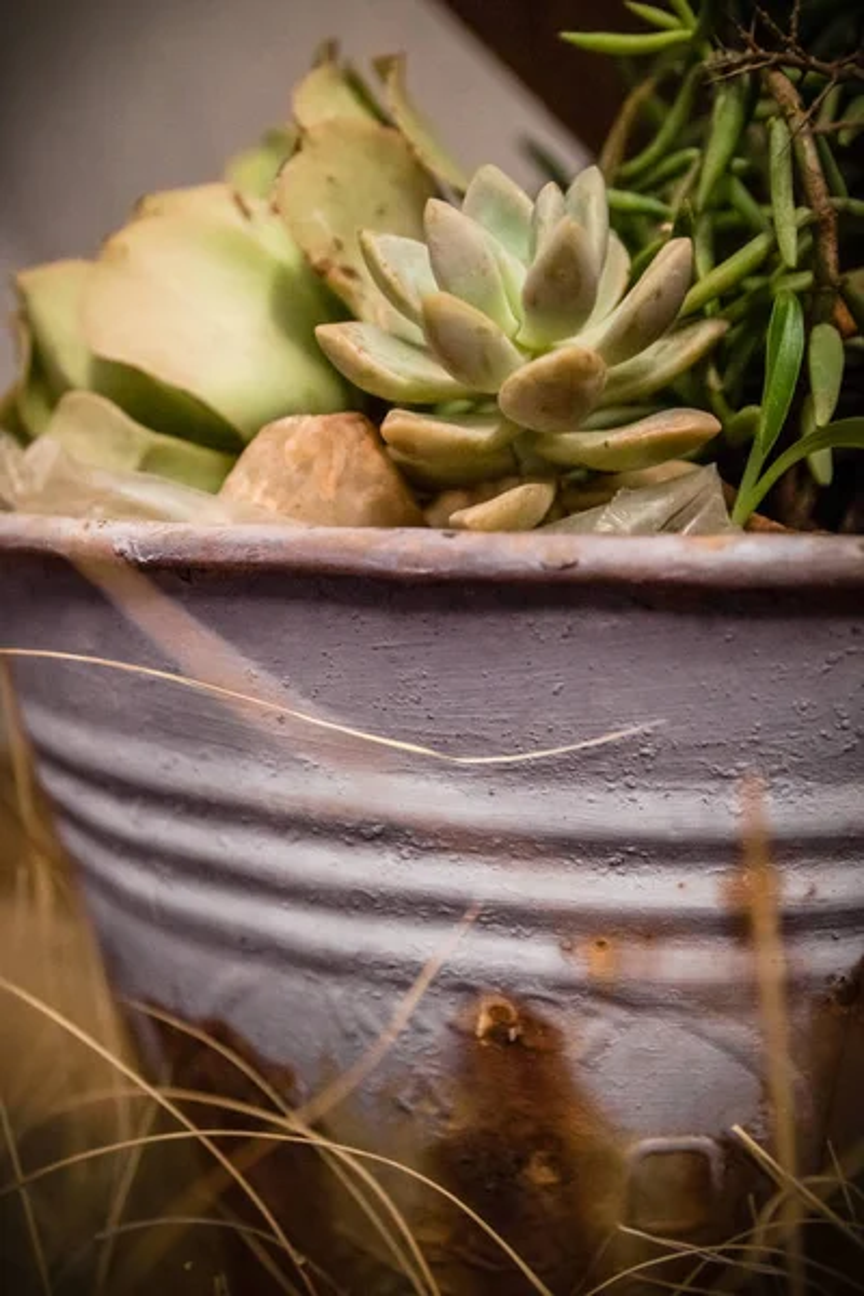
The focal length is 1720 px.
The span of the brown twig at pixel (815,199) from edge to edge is 0.4 centimeters.
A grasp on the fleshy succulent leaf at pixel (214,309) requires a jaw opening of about 5.4 centimeters.
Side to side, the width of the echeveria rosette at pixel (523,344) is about 7.8 centimeters.
